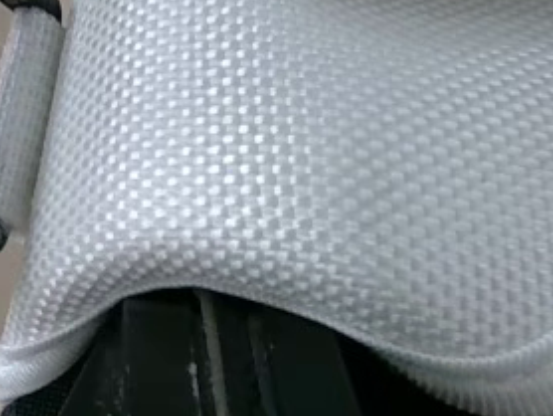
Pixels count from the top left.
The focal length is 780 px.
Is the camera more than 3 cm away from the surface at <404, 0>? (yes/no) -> Yes
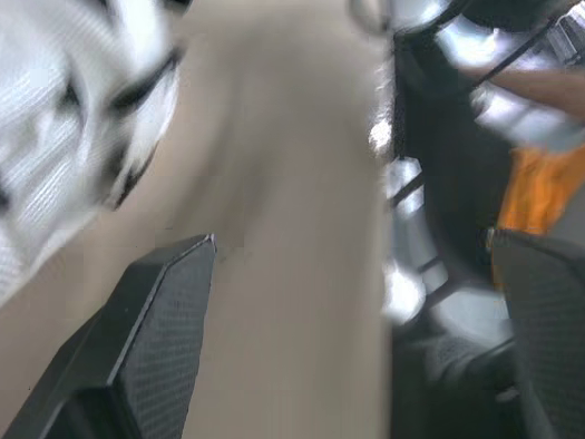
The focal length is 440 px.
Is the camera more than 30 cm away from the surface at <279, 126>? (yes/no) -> No
